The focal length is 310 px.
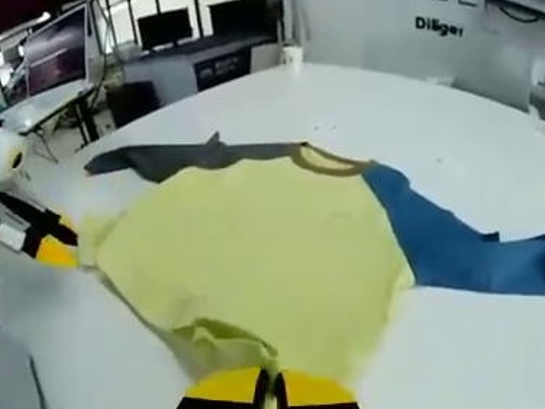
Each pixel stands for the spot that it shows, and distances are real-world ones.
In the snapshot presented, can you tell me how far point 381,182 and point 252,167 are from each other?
18.6cm

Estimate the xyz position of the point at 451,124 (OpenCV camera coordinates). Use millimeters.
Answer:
(394, -184, 581)

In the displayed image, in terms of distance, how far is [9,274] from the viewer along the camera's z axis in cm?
31.2

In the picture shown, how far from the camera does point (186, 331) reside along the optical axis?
239mm

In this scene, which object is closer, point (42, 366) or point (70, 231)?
point (42, 366)

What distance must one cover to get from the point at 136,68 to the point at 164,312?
2.870m

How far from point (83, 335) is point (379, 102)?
0.742 m

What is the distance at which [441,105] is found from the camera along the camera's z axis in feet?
2.254

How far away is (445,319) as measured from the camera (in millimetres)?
226

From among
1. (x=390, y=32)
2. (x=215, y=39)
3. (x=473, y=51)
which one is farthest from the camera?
(x=215, y=39)

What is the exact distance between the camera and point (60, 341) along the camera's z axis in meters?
0.231

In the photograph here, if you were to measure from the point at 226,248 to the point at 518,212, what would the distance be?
397mm

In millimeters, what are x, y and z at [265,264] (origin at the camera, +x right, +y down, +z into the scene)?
(-6, 60, 300)

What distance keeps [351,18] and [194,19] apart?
279.2 centimetres

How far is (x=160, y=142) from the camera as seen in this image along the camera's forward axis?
596 mm

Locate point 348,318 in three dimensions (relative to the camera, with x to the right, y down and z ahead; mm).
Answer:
(65, 95, 241)

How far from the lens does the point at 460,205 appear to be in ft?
1.162

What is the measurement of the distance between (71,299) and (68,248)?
5.8cm

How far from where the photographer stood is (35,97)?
734 mm

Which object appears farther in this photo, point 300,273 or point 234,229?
point 234,229

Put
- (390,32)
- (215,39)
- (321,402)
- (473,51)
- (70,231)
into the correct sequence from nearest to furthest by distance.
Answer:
(321,402)
(70,231)
(473,51)
(390,32)
(215,39)

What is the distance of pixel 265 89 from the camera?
84.6 cm

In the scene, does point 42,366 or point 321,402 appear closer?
point 321,402
